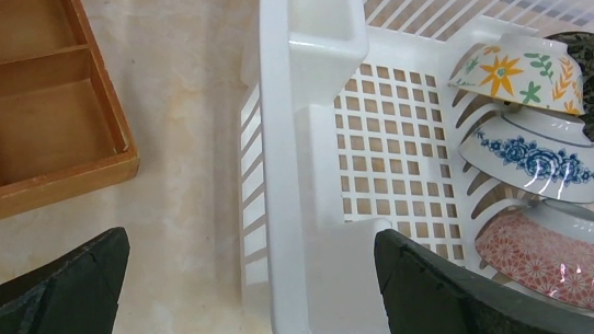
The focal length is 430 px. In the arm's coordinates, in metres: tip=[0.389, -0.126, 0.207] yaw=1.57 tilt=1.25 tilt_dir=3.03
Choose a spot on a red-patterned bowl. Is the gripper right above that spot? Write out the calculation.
Red-patterned bowl: pixel (539, 244)
Where the gripper would land: (174, 295)
Gap right in the image ≈ 0.277 m
Gap up in the image ≈ 0.041 m
Image right, in the arm's axes = (cos(yaw), sin(yaw)) = (cos(1.57), sin(1.57)) = (0.001, 1.000)
Image up, in the arm's axes = (-sin(yaw), cos(yaw)) = (-1.000, 0.001)
Move = gap right * image right + gap up * image up = 0.277 * (0.001, 1.000) + 0.041 * (-1.000, 0.001) = (-0.041, 0.277) m
Goal = tip + move = (0.389, -0.126) + (-0.041, 0.277) = (0.348, 0.151) m
Distance to move = sqrt((-0.041)^2 + 0.277^2) = 0.280 m
Lined up (within 0.02 m)? 0.280 >= 0.02, so no
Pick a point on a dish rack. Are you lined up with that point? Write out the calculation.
Dish rack: pixel (395, 168)
Where the gripper would land: (174, 295)
Gap right in the image ≈ 0.204 m
Gap up in the image ≈ 0.127 m
Image right, in the arm's axes = (cos(yaw), sin(yaw)) = (cos(1.57), sin(1.57)) = (0.001, 1.000)
Image up, in the arm's axes = (-sin(yaw), cos(yaw)) = (-1.000, 0.001)
Move = gap right * image right + gap up * image up = 0.204 * (0.001, 1.000) + 0.127 * (-1.000, 0.001) = (-0.127, 0.204) m
Goal = tip + move = (0.389, -0.126) + (-0.127, 0.204) = (0.262, 0.078) m
Distance to move = sqrt((-0.127)^2 + 0.204^2) = 0.240 m
Lined up (within 0.02 m)? 0.240 >= 0.02, so no
